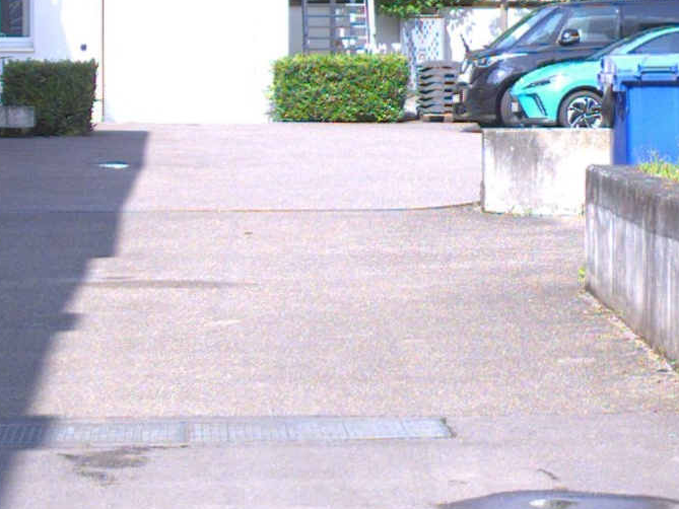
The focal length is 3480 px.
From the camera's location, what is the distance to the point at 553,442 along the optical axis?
46.0 feet

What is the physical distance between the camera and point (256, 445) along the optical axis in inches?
546

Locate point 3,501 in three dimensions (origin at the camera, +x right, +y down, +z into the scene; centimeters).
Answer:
(-115, 84, 1208)

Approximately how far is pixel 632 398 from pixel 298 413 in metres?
1.53

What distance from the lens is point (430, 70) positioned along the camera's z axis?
54.3 m

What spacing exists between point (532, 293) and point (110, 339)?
3.14 meters

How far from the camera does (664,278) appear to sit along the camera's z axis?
56.4ft

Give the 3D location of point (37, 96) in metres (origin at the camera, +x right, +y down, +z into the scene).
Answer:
(-4.04, -2.10, 46.72)

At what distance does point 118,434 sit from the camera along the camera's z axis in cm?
1419

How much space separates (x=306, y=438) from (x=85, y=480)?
1.63m

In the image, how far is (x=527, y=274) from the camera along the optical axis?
855 inches

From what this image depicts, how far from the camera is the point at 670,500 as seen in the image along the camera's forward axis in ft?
40.1

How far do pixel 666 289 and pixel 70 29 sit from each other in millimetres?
39364

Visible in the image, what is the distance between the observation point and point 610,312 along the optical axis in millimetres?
18892

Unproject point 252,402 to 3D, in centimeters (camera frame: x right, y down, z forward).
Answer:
(-38, 64, 1519)

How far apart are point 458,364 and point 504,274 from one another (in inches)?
200

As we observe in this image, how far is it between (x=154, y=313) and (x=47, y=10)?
1488 inches

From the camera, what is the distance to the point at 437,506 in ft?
39.8
